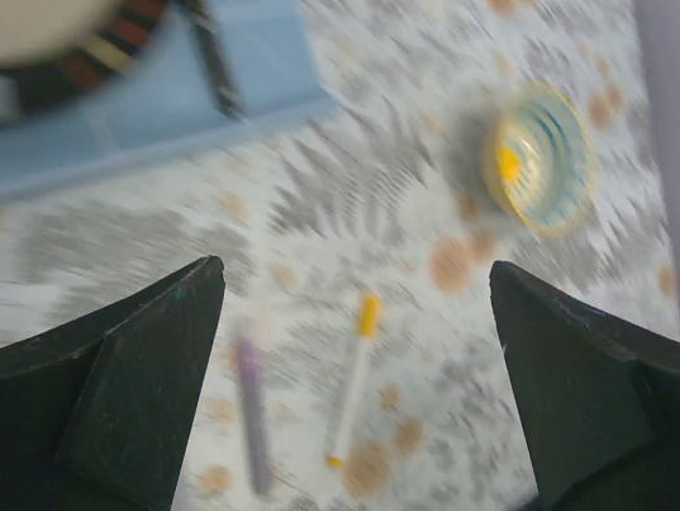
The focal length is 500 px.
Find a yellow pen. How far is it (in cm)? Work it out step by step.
Location: (371, 310)
Endpoints: (333, 467), (375, 296)
Size in the image = √((375 − 333)² + (467 − 296)²) = 176 px
True size ≈ 12.5 cm
Depth = focal length × true size / size in the image = 500 × 12.5 / 176 = 35.5 cm
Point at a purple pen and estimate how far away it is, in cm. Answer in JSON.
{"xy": [247, 353], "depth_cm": 32.2}
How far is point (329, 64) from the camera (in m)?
0.371
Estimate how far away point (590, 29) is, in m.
0.555
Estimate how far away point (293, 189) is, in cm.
35.0
